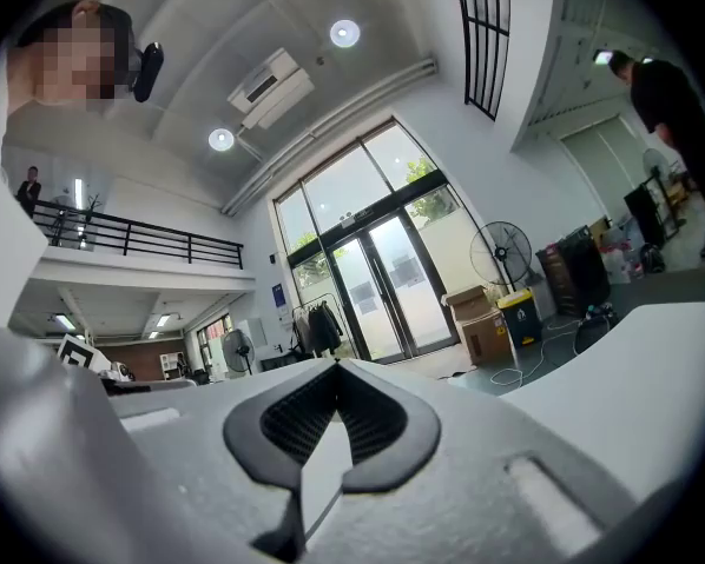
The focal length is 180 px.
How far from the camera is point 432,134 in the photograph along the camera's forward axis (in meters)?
2.42

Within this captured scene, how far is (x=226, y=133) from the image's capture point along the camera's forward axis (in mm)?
2327

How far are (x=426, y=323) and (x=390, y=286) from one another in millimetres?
818

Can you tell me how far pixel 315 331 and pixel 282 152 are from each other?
373.8cm

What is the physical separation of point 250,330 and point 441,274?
12.515 feet

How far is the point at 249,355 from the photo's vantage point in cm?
319.8

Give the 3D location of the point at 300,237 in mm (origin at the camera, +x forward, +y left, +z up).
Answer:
(3775, 1161, 994)

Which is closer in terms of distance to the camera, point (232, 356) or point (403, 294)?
point (403, 294)

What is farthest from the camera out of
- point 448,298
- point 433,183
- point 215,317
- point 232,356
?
point 215,317

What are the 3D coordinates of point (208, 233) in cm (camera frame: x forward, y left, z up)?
(332.4, 335.2, 109.9)

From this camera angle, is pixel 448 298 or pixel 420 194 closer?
pixel 448 298

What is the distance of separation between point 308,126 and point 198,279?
4049mm

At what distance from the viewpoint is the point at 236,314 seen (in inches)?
162.00

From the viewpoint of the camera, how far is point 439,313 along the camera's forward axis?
2.65 m

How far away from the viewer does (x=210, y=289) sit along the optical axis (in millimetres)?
2851

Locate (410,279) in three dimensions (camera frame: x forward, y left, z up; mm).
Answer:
(2848, -947, 33)

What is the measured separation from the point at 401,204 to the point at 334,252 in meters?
1.53

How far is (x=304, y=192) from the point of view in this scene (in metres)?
3.73

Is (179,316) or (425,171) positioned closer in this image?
(425,171)

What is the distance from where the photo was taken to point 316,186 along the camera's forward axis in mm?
3670

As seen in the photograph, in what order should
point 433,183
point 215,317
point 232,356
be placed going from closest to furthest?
point 433,183 → point 232,356 → point 215,317

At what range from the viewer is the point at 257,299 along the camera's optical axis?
12.400 ft

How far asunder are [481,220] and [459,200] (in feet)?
1.85
